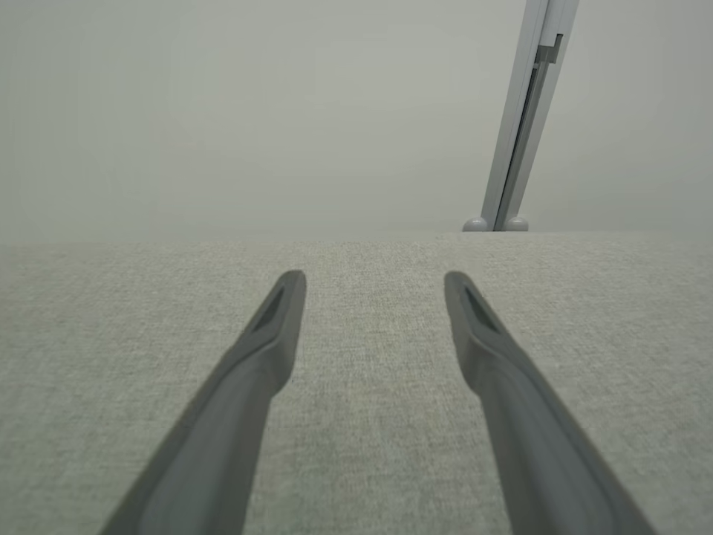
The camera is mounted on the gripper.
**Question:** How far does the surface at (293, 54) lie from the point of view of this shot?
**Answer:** 44.1 cm.

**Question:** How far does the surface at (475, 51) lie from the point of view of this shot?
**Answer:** 44.4 cm.

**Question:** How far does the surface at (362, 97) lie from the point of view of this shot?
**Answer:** 47.1 cm.

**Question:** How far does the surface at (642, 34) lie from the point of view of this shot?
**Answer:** 43.3 cm.

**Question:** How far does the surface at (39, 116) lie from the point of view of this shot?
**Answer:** 47.0 cm.

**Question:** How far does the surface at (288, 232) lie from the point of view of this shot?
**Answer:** 56.8 cm.

